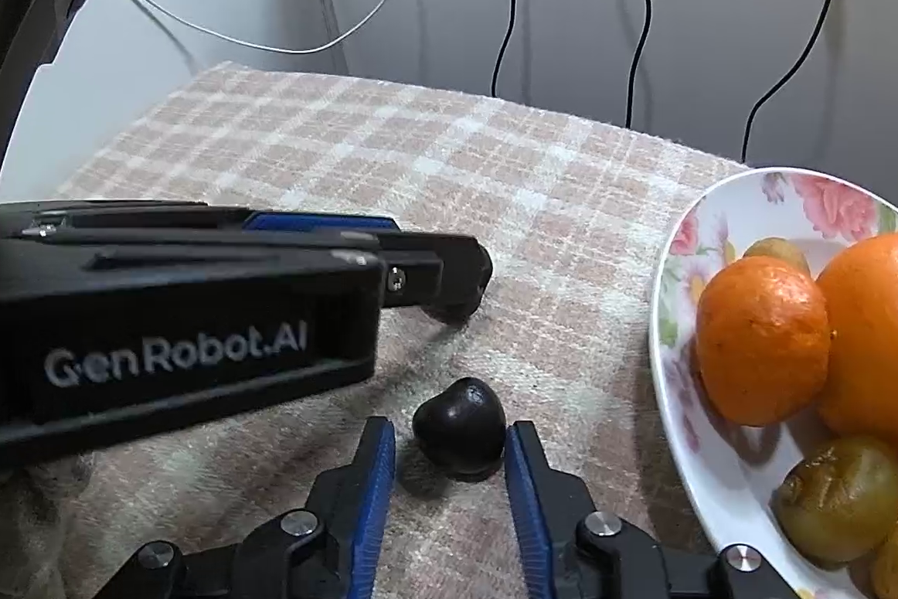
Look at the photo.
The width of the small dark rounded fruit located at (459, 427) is 0.023 m.
